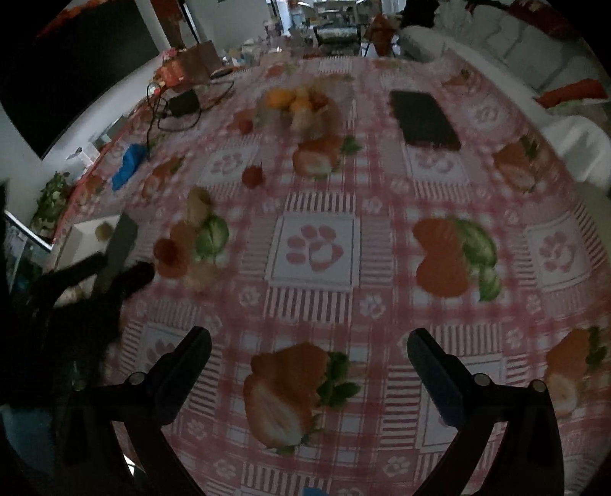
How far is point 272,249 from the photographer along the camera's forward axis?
0.201 metres

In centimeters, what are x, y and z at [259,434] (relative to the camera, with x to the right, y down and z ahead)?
(-3.5, 12.5, 13.4)

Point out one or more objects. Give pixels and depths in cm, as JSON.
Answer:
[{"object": "fruit bowl", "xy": [301, 107], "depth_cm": 24.8}]

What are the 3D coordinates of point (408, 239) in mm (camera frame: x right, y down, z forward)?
(84, -18, 185)

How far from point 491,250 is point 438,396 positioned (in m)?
0.161

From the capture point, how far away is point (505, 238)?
166 millimetres

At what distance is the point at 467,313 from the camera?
149 millimetres

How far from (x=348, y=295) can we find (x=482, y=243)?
134 millimetres

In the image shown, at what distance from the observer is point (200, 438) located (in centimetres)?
13.5

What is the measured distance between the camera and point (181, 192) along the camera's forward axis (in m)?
0.265

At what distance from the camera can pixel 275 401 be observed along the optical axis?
5.69 inches

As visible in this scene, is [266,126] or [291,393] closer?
[291,393]

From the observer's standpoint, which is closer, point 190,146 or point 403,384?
point 403,384

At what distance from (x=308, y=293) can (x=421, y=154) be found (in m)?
0.203

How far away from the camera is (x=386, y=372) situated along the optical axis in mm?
144

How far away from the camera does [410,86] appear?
317mm

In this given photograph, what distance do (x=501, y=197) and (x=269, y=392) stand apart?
0.951 ft

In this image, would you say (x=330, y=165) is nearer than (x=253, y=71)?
Yes
